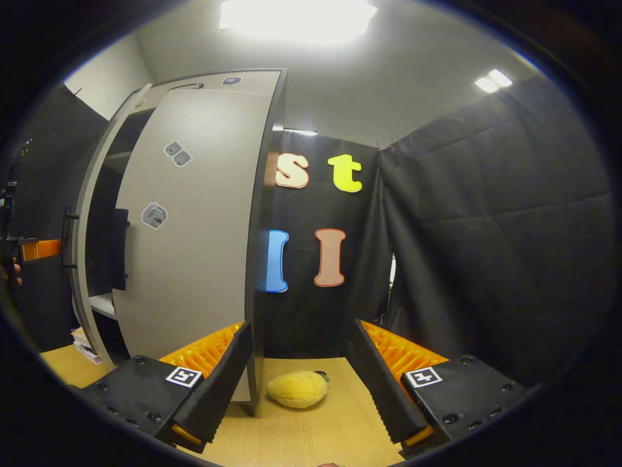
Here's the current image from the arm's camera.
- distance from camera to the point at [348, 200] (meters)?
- 1.048 m or so.
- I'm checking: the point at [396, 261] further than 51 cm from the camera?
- Yes
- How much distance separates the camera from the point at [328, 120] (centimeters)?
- 116.3 cm.
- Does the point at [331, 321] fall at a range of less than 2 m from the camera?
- Yes
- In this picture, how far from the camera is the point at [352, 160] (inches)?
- Its depth is about 43.6 in.
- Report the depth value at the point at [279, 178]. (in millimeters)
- It's about 965 mm away.
